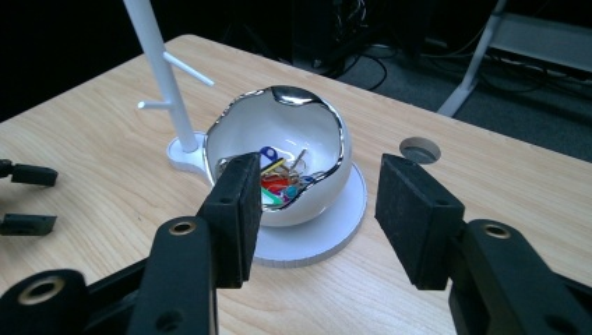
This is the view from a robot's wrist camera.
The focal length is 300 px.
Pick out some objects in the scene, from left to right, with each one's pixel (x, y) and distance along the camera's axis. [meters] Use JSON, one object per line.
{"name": "white ceramic bowl", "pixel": [289, 120], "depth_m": 0.330}
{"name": "white mug tree stand", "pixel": [312, 242], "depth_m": 0.284}
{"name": "white round tray", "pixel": [316, 240], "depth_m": 0.284}

